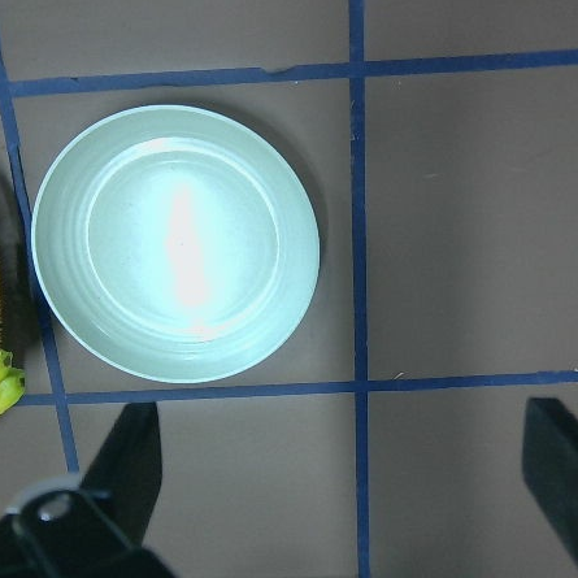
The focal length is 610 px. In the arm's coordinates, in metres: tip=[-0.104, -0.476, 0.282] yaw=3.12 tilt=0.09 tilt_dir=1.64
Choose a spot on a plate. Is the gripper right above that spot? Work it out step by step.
Plate: at (175, 234)
Spot straight below the gripper: (318, 203)
Error right in the image ≈ -0.101 m
Error up in the image ≈ -0.019 m
Image right, in the arm's axes = (cos(yaw), sin(yaw)) = (cos(3.12), sin(3.12)) = (-1.000, 0.022)
Image up, in the arm's axes = (-sin(yaw), cos(yaw)) = (-0.022, -1.000)
Move = error right · image right + error up · image up = -0.101 · (-1.000, 0.022) + (-0.019) · (-0.022, -1.000) = (0.101, 0.017) m
Goal = tip + move = (-0.104, -0.476) + (0.101, 0.017) = (-0.003, -0.459) m
Distance to move = √(0.101² + 0.017²) = 0.102 m
Lined up (within 0.02 m)? 0.102 ≥ 0.02, so no
